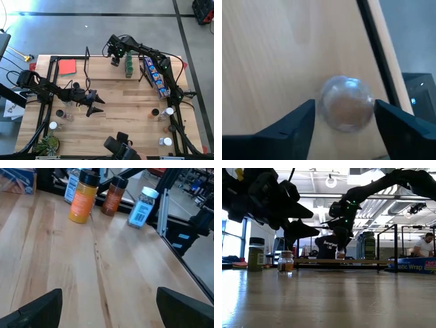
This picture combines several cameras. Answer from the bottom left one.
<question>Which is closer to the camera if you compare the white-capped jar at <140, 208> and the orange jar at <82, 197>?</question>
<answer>The orange jar</answer>
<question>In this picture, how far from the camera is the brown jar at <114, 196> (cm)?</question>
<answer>48.0cm</answer>
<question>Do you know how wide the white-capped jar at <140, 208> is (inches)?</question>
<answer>1.8in</answer>
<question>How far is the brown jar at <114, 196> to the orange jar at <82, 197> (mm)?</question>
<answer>138mm</answer>
